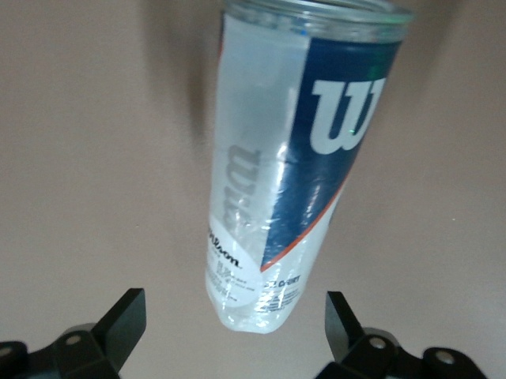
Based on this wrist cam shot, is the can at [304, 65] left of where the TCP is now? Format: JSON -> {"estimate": false}
